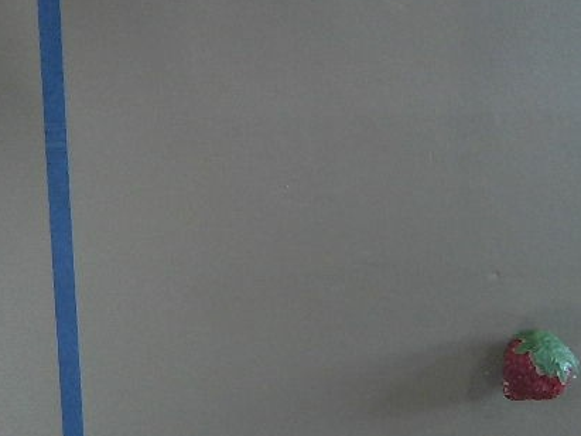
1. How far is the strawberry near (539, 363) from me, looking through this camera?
0.298 m
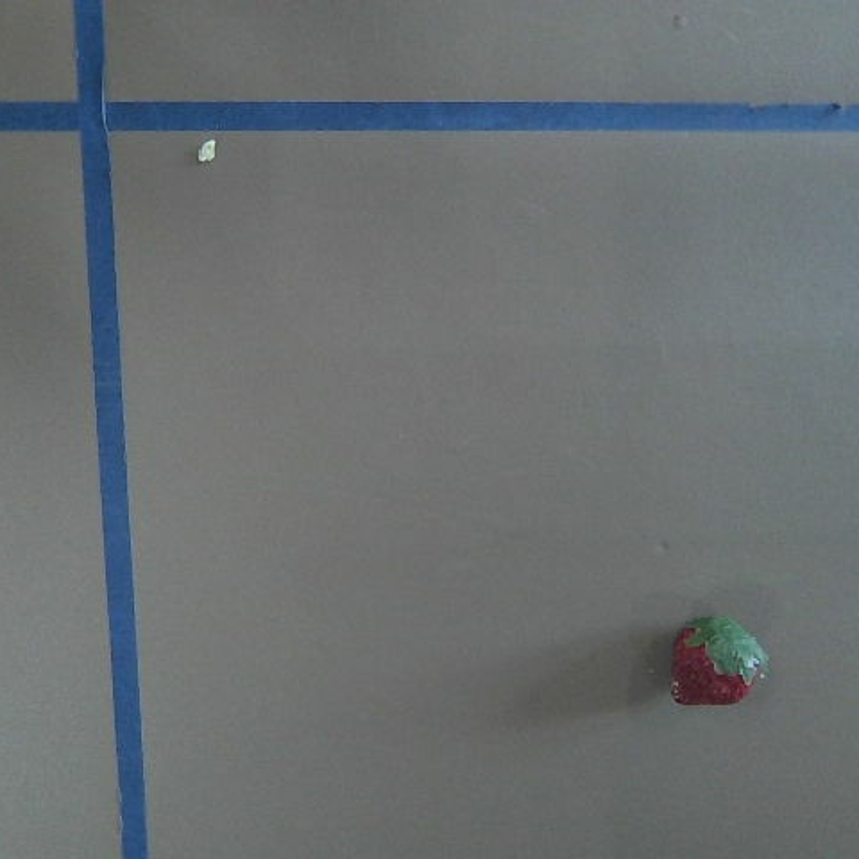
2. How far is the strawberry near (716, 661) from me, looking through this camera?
0.299 m
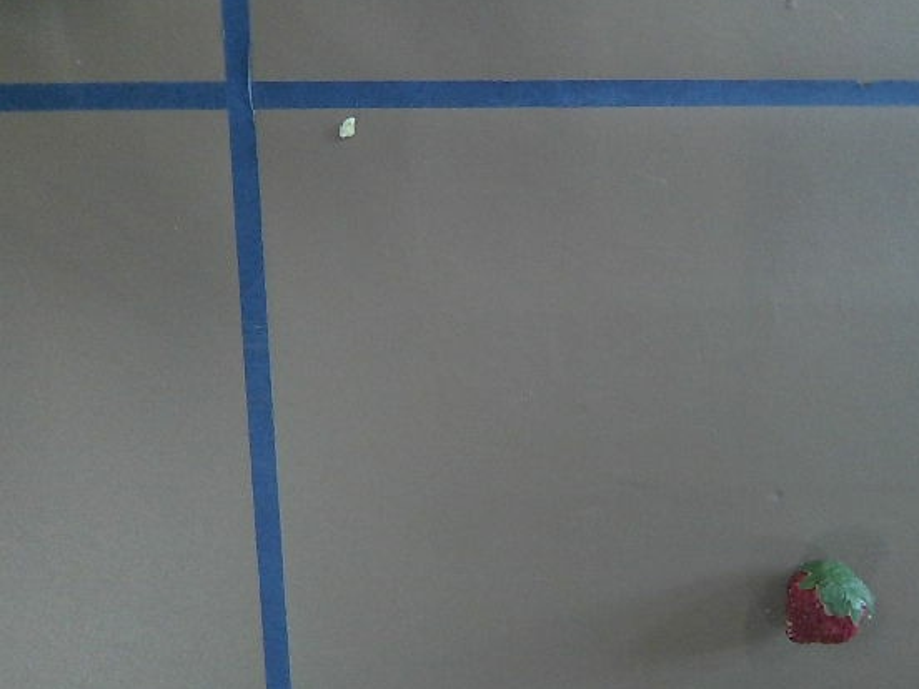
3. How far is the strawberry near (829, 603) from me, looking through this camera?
0.297 m
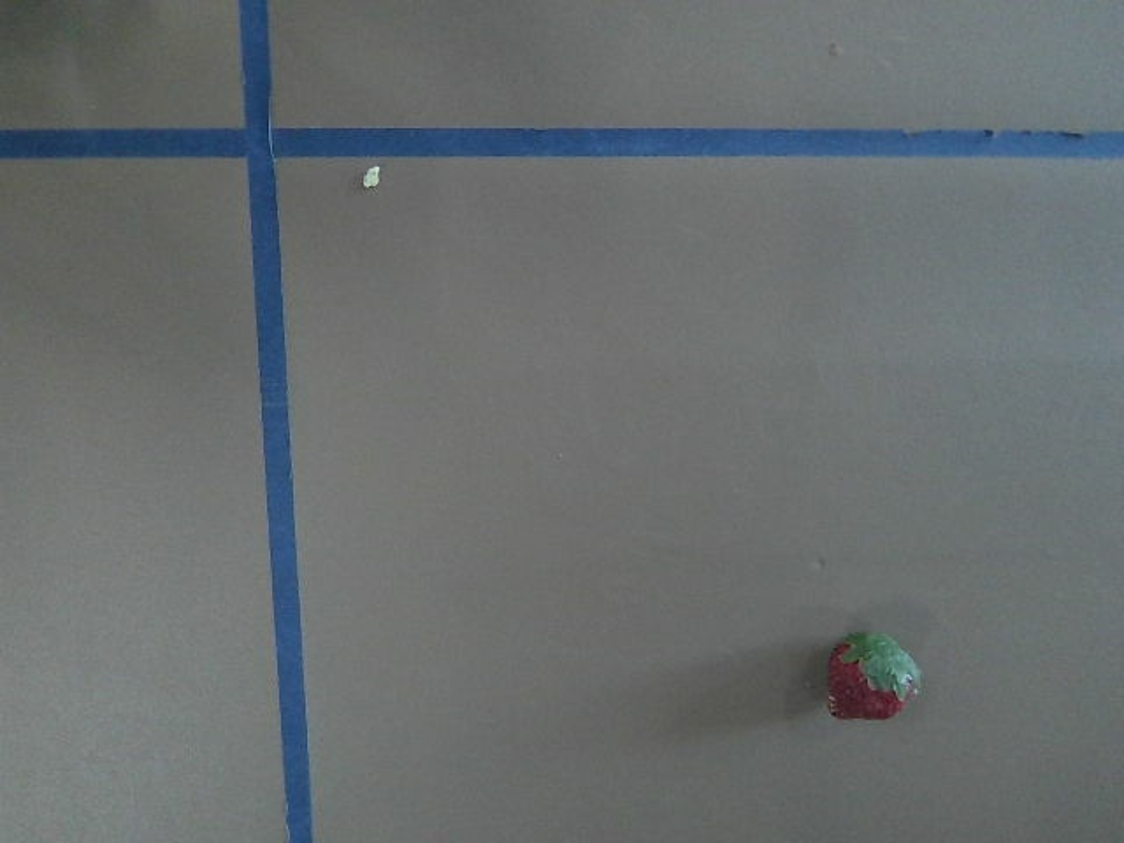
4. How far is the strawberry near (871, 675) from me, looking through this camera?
0.299 m
